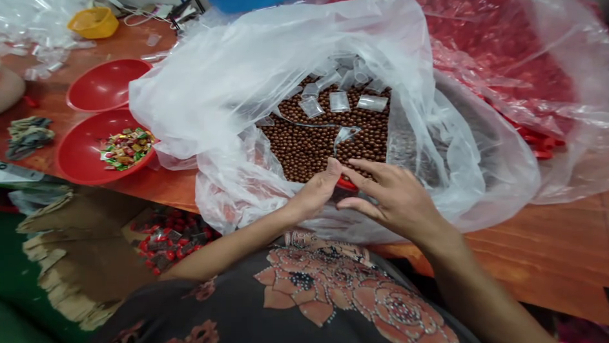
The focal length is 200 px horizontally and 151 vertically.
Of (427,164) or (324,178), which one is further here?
(427,164)

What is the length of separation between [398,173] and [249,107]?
10.31 inches

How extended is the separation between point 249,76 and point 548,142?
1.951 ft

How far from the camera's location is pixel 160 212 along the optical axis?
817mm

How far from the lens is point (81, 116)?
0.530 m

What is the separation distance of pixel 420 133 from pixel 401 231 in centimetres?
20.9

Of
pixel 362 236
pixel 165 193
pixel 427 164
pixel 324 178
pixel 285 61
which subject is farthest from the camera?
pixel 165 193

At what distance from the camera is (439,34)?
50.2cm

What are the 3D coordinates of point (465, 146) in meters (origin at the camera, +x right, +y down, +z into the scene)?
(0.236, -0.050, 0.325)

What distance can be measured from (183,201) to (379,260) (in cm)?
41.7

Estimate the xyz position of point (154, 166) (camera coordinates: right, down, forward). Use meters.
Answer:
(-0.377, -0.015, 0.468)

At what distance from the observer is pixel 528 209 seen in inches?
17.12

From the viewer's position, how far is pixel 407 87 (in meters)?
0.338

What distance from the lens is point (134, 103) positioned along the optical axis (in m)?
0.288

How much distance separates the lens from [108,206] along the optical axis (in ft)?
2.333

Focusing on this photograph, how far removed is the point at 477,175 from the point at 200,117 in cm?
43.7

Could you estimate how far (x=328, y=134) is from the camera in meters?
0.433

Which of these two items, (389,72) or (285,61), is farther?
(389,72)

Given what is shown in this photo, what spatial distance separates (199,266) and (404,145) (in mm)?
413

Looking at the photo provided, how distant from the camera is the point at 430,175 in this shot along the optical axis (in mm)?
353

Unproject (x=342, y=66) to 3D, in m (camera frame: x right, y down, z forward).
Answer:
(0.083, -0.308, 0.434)

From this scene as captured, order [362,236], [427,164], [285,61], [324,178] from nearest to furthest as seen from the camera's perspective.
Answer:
1. [324,178]
2. [285,61]
3. [427,164]
4. [362,236]
